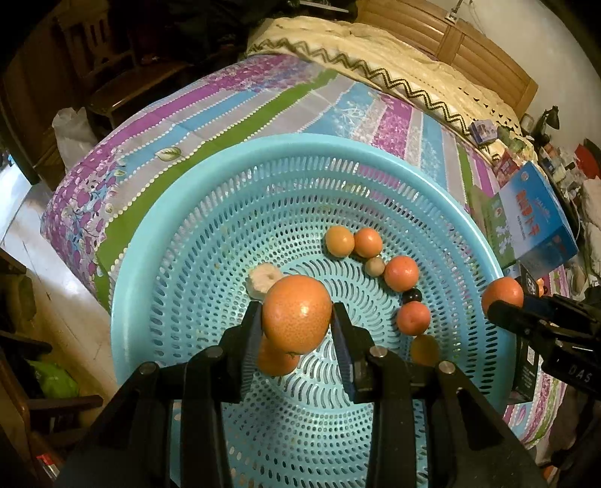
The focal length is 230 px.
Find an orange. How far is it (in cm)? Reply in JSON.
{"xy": [297, 314], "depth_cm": 10.3}
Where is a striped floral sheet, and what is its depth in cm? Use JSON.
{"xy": [263, 105], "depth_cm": 39.1}
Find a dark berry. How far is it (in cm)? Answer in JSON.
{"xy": [412, 297], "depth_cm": 25.2}
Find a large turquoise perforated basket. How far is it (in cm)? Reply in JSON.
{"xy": [158, 270], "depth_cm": 12.8}
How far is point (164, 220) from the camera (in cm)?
13.4
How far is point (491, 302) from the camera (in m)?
0.124
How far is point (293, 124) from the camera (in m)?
0.373
